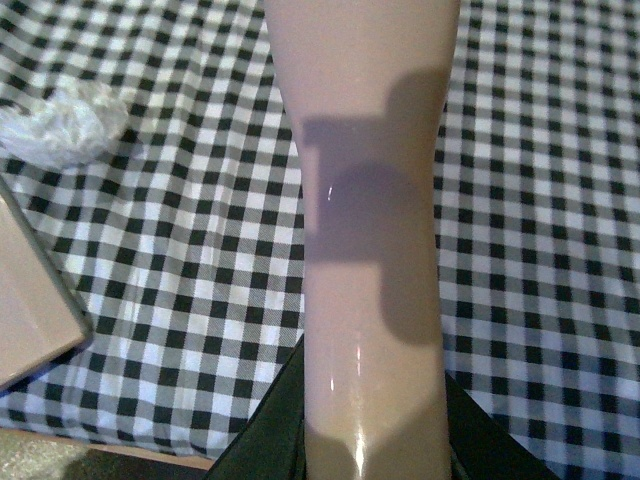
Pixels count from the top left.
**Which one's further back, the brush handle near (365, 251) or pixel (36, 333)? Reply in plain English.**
Of the brush handle near (365, 251) and pixel (36, 333), the more remote from the camera is pixel (36, 333).

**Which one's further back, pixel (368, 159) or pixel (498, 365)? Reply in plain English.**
Of pixel (368, 159) and pixel (498, 365), the more remote from the camera is pixel (498, 365).

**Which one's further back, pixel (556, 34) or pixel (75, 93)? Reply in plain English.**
Of pixel (556, 34) and pixel (75, 93), the more remote from the camera is pixel (556, 34).

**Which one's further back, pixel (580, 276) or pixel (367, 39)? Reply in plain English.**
Of pixel (580, 276) and pixel (367, 39), the more remote from the camera is pixel (580, 276).

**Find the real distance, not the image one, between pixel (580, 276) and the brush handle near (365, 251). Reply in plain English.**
The real-world distance between pixel (580, 276) and the brush handle near (365, 251) is approximately 0.224 metres.

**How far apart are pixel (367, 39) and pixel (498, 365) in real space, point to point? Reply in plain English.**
The Euclidean distance from pixel (367, 39) to pixel (498, 365) measures 0.202 metres.

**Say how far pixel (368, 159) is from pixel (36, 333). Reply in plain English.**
Pixel (36, 333) lies at a distance from pixel (368, 159) of about 0.216 metres.

